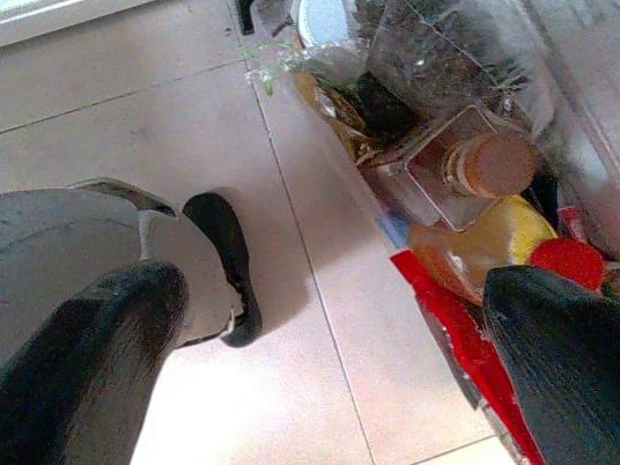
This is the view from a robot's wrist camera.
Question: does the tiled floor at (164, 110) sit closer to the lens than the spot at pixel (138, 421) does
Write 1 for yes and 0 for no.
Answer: 0

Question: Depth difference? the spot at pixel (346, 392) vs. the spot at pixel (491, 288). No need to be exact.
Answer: approximately 21 inches

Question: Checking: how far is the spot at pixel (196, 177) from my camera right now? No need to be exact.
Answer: approximately 25 inches

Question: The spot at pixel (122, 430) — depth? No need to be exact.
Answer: approximately 3 inches

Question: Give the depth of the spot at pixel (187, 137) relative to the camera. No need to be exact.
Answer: approximately 25 inches

